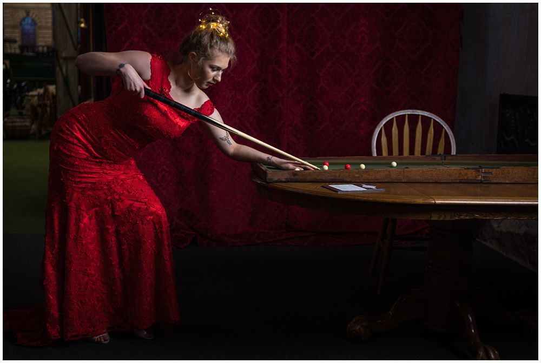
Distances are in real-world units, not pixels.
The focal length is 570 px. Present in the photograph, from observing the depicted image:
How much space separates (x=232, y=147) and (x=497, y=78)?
223 cm

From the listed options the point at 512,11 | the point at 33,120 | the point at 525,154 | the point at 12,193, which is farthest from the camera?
the point at 33,120

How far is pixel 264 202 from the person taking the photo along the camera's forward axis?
4.11 meters

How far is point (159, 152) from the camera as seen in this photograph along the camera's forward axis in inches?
154

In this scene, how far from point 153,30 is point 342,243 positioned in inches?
76.5

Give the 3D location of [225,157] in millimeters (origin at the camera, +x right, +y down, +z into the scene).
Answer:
(-315, -170, 3984)

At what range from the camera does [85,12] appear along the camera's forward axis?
12.7ft

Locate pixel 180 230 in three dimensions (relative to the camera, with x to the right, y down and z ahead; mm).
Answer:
(-627, 341, 4004)

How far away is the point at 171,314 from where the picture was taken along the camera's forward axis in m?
2.38

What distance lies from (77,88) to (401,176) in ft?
31.3

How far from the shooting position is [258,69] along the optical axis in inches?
154

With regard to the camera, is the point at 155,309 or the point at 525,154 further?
the point at 525,154

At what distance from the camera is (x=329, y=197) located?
1903 mm

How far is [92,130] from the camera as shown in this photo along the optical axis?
7.73 ft

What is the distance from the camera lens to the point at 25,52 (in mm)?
13883

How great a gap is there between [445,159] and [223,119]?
1.71 metres

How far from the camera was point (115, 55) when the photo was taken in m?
2.24

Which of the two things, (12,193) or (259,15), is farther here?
(12,193)

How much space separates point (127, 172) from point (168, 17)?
1677mm

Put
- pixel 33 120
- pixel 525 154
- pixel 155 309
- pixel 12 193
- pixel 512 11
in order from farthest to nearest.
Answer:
1. pixel 33 120
2. pixel 12 193
3. pixel 512 11
4. pixel 525 154
5. pixel 155 309

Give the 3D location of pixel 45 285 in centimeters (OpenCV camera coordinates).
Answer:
(-91, 42, 231)

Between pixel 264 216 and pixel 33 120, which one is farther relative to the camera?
pixel 33 120

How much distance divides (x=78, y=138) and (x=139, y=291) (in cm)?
67
